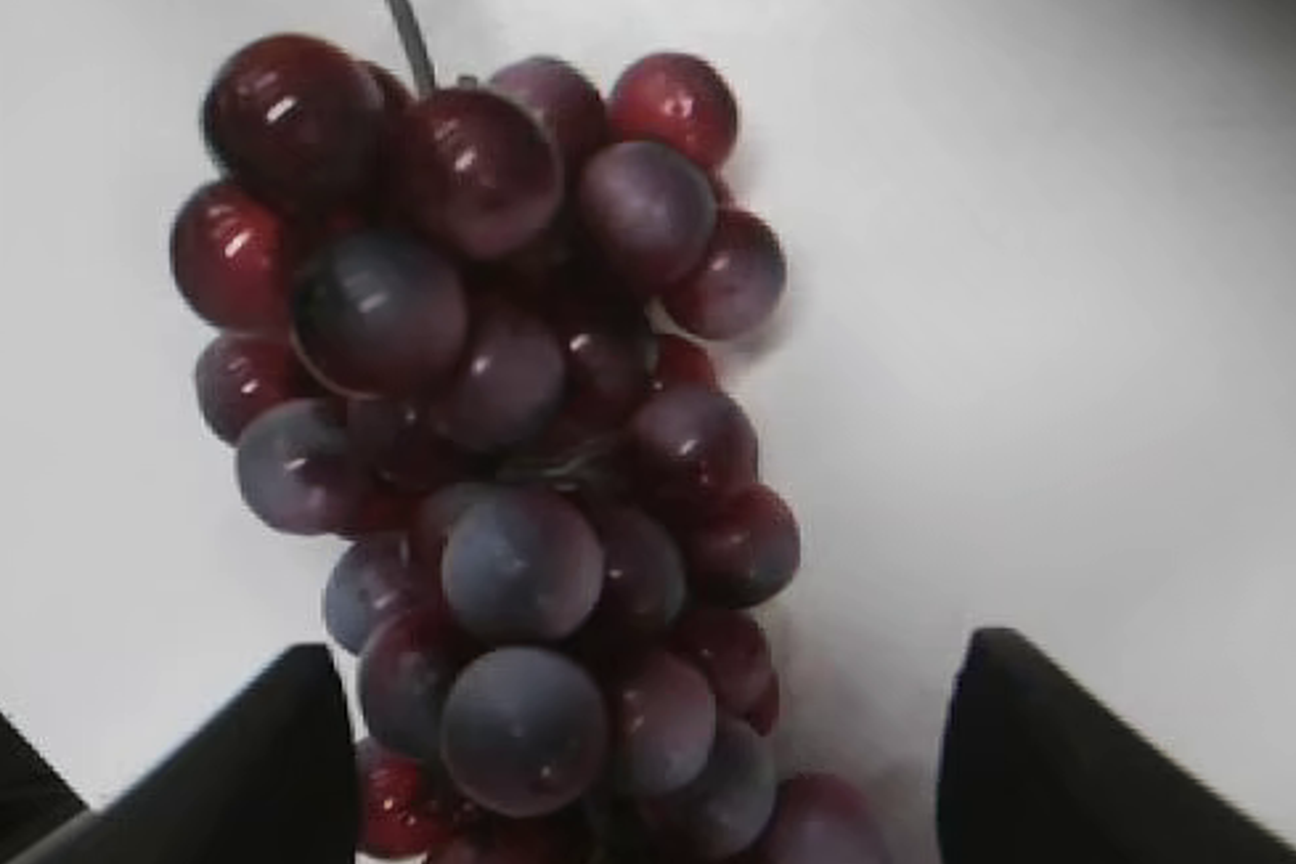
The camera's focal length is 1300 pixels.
From this photo, how wide is the grape located at x=380, y=300? Use meters.
0.015 m

